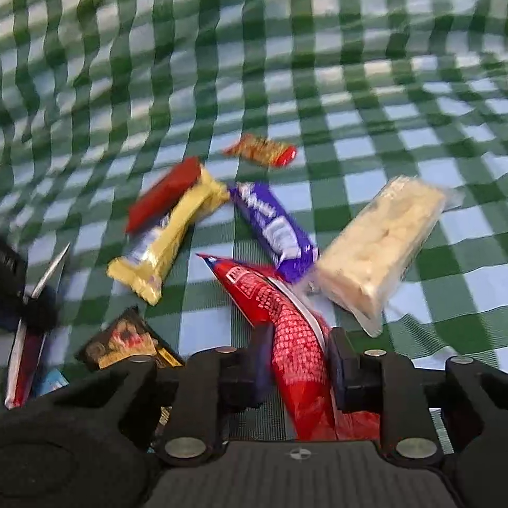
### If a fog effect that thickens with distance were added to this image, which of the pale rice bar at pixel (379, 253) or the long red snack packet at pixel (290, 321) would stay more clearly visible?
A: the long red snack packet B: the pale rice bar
A

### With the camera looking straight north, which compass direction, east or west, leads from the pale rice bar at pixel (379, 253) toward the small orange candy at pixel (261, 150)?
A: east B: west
B

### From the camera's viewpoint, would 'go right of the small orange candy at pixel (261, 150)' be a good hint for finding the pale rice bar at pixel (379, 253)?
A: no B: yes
B

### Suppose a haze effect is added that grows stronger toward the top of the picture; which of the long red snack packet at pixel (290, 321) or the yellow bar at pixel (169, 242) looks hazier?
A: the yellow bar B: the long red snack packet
A

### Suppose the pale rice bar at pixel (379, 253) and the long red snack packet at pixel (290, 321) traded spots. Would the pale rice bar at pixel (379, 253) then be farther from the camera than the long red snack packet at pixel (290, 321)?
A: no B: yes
A

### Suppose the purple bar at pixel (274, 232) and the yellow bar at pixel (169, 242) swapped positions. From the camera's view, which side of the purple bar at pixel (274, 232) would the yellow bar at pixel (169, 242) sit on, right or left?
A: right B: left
A

